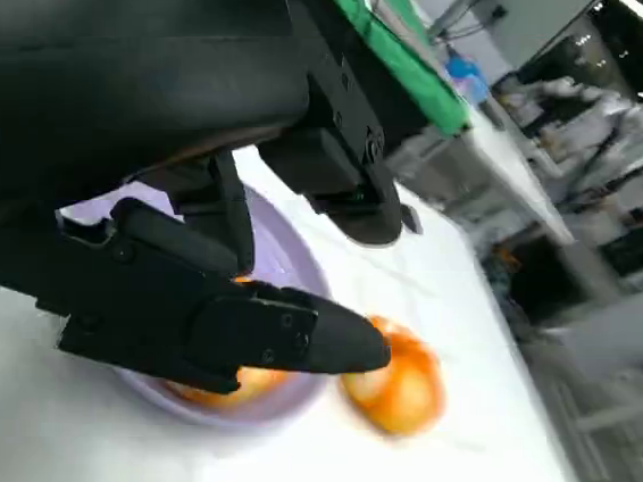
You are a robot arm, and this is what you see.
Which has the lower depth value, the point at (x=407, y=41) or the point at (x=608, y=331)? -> The point at (x=407, y=41).
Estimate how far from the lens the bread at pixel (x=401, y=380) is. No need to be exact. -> 342 millimetres.
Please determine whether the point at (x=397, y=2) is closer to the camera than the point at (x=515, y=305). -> Yes.
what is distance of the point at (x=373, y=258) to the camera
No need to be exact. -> 520 millimetres.
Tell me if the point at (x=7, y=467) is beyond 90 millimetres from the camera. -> Yes.
